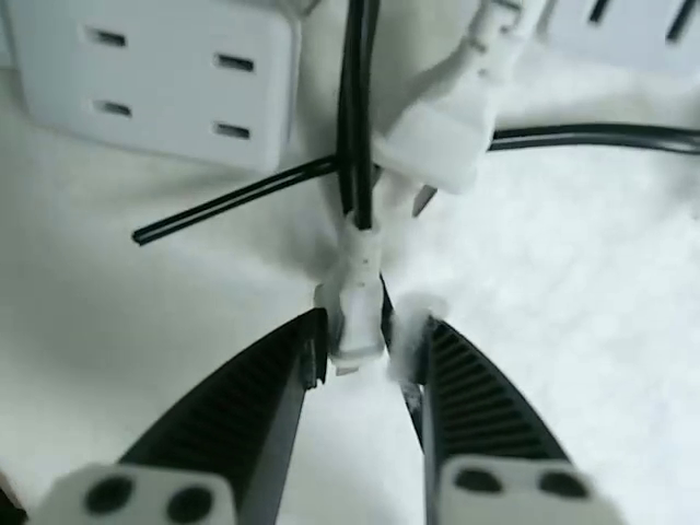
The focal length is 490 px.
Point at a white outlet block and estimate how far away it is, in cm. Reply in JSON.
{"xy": [153, 76], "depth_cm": 8.8}
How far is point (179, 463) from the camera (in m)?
0.08
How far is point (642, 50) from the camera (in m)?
0.08
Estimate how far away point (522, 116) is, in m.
0.11
